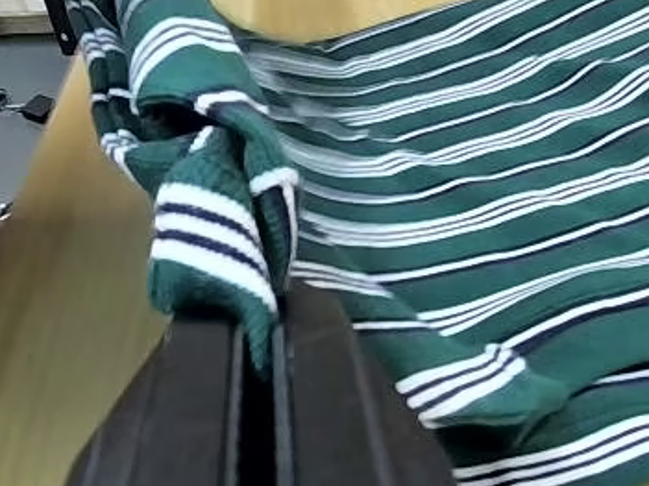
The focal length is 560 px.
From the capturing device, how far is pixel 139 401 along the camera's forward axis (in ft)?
0.209

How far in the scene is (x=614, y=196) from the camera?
20.6 centimetres

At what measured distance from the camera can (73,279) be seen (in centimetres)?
19.0

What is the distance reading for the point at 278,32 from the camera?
0.298m

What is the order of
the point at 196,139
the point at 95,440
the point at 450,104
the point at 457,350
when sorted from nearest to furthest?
the point at 95,440
the point at 196,139
the point at 457,350
the point at 450,104

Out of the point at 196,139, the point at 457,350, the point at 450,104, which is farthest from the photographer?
the point at 450,104

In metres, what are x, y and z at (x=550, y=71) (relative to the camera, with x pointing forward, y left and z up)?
(0.257, -0.097, 0.075)

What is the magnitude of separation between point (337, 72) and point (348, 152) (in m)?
0.058

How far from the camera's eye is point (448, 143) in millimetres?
229

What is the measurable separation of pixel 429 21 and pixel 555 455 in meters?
0.210

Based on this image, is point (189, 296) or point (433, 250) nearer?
point (189, 296)

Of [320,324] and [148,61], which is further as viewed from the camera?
[148,61]

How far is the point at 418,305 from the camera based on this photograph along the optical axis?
0.175 meters

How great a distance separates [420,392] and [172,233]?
0.088 metres

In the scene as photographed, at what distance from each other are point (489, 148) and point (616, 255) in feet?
0.201

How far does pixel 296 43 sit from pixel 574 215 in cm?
15.3

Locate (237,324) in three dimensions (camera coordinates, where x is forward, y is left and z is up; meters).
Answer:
(0.074, 0.012, -0.011)

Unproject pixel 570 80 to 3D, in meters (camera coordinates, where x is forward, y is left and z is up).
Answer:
(0.251, -0.103, 0.069)

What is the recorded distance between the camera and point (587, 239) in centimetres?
19.4

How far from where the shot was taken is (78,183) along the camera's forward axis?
219 mm

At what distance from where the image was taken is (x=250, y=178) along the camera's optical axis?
0.087 m

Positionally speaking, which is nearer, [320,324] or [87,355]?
[320,324]

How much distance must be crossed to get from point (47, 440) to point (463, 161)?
0.172m
